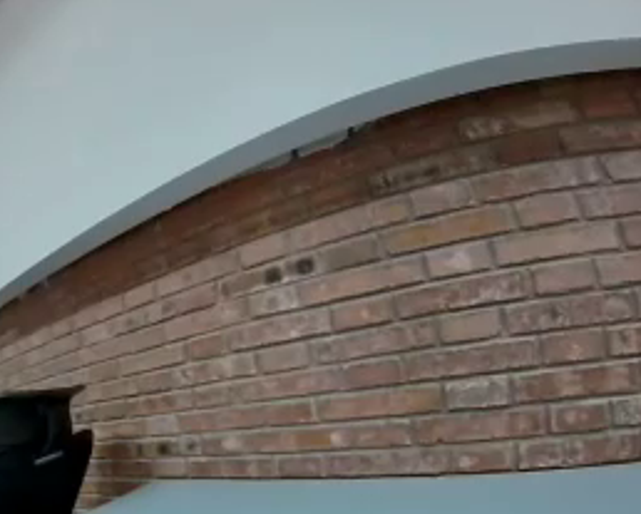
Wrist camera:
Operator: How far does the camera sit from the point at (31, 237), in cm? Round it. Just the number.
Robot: 89
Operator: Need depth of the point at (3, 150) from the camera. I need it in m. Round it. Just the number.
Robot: 1.00
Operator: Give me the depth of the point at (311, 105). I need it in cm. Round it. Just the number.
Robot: 69
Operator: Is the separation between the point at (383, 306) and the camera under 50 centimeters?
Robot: No
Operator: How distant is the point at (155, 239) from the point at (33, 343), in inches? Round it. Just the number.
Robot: 25
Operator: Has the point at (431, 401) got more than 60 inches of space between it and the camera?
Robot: No
